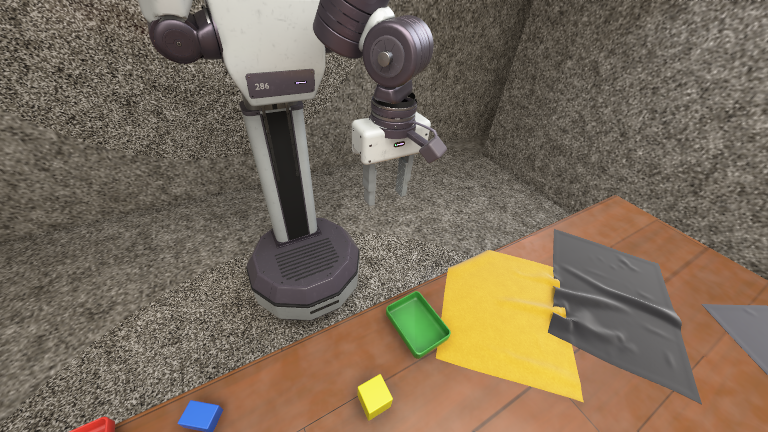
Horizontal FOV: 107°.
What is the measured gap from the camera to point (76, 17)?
1.245 metres

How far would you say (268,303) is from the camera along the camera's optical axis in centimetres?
128.9

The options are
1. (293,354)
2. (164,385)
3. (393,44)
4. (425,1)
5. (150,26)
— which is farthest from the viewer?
(425,1)

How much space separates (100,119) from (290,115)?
4.047ft

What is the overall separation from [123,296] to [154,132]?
0.905 metres

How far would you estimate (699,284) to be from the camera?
2.499 ft

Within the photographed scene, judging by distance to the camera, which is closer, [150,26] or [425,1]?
[150,26]

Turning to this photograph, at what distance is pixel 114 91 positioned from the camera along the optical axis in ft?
4.756

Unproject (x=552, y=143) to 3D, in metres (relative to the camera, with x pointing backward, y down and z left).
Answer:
(-2.124, -0.539, -1.252)

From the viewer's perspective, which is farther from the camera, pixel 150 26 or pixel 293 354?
pixel 150 26

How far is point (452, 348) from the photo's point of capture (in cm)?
58.8

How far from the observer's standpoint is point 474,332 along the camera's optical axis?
0.617m

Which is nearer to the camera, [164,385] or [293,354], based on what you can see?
[293,354]

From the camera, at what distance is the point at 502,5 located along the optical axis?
2241 mm

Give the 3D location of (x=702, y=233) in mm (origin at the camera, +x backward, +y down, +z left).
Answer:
(-1546, 95, -1723)

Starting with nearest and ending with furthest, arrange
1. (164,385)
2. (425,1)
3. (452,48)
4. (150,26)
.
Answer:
1. (150,26)
2. (164,385)
3. (425,1)
4. (452,48)

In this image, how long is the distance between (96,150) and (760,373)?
2631 mm

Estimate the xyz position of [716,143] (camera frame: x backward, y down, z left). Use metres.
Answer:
(-1.410, -0.358, -1.640)

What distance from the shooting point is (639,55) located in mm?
1566

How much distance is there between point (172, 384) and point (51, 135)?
1.386 meters

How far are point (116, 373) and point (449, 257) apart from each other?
1.652 m

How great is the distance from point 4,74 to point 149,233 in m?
0.901

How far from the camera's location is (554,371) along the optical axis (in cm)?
56.4
